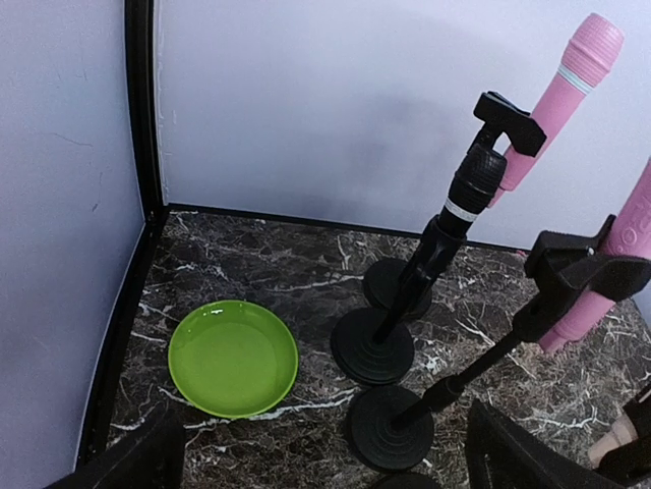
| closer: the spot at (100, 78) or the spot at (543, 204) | the spot at (100, 78) |
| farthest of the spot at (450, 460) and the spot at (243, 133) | the spot at (243, 133) |
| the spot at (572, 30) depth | 34.8cm |
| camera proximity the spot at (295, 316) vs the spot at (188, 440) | the spot at (188, 440) |
